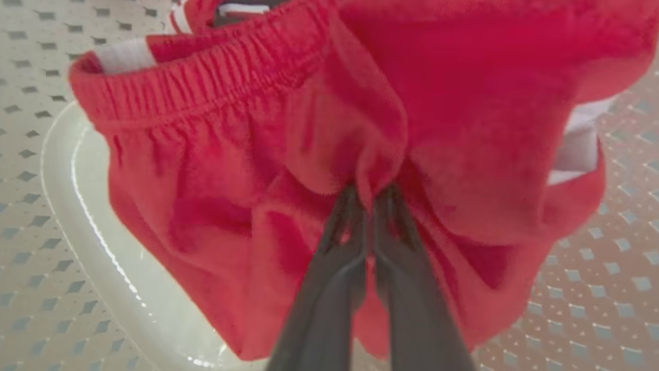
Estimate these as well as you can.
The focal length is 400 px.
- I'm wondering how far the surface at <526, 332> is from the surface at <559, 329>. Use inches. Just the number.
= 0.6
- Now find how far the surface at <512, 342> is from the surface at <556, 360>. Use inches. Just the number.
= 0.9
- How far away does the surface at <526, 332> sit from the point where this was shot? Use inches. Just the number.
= 7.3
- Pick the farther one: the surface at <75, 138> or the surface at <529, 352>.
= surface at <75, 138>
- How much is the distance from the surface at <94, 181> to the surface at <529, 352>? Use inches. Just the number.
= 9.3
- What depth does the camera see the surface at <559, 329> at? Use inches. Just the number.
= 6.9
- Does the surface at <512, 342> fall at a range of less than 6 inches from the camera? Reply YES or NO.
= NO.
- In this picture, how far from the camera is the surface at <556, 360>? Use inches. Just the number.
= 6.5
